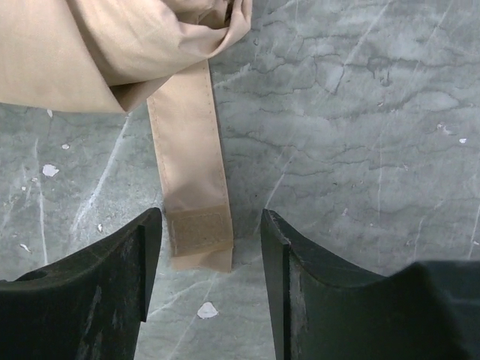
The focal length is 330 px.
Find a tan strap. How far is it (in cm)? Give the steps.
Location: (192, 169)
Edges: (160, 175), (223, 165)
Size in the image = √((223 − 160)² + (175 − 165)²) = 64 px
Physical size ≈ 3.0 cm
Distance = focal length × physical size / size in the image = 330 × 3.0 / 64 = 15.5 cm
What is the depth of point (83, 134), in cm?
15.6
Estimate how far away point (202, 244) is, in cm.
15.4
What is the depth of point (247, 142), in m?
0.147
